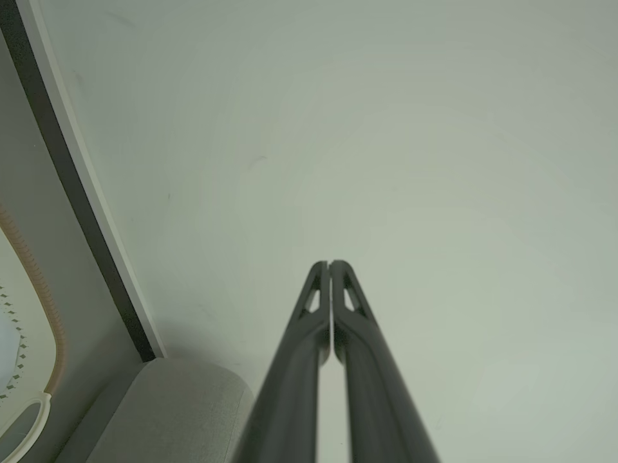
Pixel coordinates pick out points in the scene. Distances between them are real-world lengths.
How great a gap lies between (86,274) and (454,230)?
758 millimetres

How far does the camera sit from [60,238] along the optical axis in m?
0.600

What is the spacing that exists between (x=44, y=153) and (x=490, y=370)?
3.584ft

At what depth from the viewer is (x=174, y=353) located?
2.739 ft

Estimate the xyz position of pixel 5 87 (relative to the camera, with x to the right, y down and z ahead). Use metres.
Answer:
(-0.473, -0.226, 0.494)

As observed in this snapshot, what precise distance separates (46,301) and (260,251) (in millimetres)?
350

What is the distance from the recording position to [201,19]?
0.464 m

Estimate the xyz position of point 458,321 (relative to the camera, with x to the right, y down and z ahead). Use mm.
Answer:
(350, 210, 710)

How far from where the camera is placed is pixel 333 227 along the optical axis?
61.5cm

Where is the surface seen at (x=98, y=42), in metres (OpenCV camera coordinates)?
(-0.319, -0.287, 0.488)

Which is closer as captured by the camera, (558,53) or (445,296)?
(558,53)

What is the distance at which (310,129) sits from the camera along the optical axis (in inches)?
20.82

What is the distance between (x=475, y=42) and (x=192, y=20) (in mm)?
411

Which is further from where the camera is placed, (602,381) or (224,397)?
(602,381)

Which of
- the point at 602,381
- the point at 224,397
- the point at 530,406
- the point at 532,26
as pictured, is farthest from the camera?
the point at 530,406

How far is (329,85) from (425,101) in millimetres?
154

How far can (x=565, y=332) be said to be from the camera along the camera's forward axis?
69.0 centimetres

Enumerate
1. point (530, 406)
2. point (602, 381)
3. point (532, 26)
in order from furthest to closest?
point (530, 406) → point (602, 381) → point (532, 26)

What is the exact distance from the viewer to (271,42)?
47.2 cm

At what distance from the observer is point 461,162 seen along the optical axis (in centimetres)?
53.3

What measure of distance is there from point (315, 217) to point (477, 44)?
1.230 ft

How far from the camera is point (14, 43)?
1.600ft

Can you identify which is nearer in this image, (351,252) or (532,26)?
(532,26)
